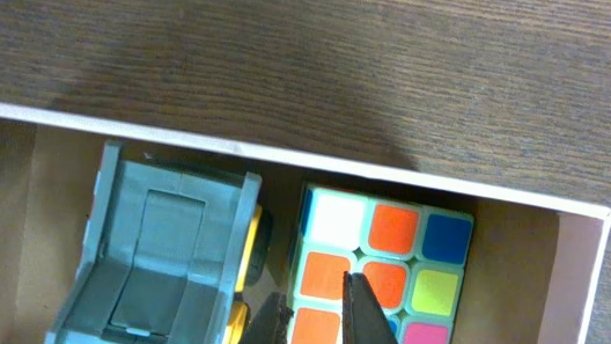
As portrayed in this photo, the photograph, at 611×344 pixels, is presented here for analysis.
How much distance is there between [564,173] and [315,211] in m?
0.15

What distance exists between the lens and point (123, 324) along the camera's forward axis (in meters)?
0.10

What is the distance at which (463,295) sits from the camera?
135mm

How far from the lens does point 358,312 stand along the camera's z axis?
0.08 metres

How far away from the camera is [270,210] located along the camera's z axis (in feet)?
0.59

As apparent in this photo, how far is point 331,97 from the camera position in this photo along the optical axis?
179mm

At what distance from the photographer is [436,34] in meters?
0.18

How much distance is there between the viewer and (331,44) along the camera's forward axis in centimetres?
17.8

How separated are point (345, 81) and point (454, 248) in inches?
3.60

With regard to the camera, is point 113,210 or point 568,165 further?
point 568,165

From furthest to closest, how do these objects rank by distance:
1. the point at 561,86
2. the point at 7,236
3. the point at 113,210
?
the point at 561,86, the point at 7,236, the point at 113,210

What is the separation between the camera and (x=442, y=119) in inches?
7.30

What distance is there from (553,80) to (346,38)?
0.349 ft

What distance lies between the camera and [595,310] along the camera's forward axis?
0.652 feet

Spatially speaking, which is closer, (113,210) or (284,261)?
(113,210)

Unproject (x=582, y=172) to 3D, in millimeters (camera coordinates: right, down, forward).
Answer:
(141, 0, 194)

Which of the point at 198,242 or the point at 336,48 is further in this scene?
the point at 336,48

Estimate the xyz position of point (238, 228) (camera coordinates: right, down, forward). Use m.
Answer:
(-0.020, 0.017, 0.113)

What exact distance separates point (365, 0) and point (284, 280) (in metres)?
0.14

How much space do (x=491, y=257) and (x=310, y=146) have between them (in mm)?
90

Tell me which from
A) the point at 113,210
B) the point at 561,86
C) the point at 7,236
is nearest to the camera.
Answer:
the point at 113,210

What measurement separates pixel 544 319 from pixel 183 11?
180 mm

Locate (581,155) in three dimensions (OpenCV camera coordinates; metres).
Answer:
(0.140, -0.008, 0.193)
